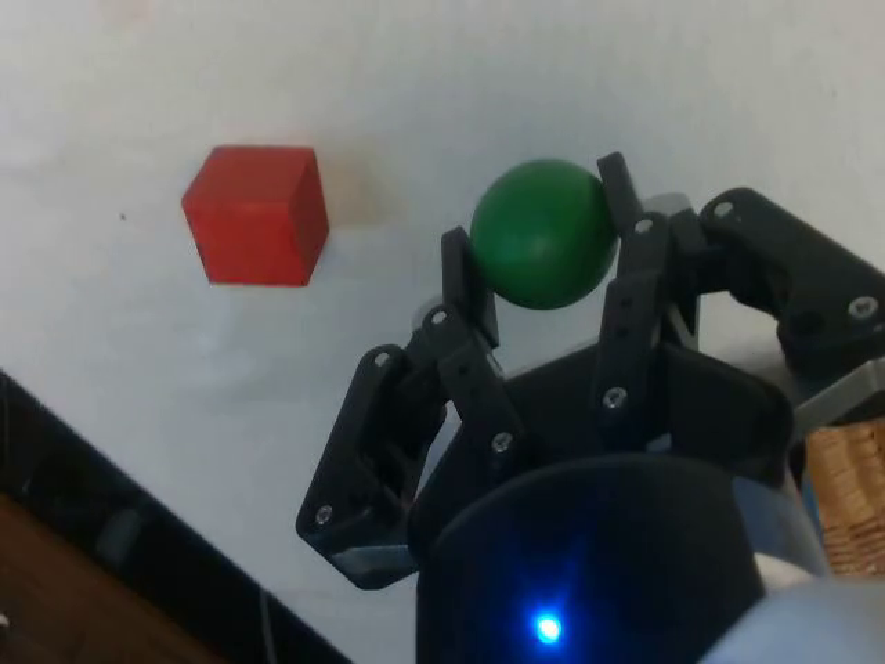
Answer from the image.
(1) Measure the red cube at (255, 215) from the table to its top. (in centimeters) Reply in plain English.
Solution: Its top is 5.0 centimeters up.
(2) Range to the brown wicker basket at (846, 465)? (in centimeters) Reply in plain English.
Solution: It's about 49.4 centimeters away.
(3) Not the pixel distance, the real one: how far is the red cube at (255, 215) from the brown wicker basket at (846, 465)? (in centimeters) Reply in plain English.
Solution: ~36.3 centimeters
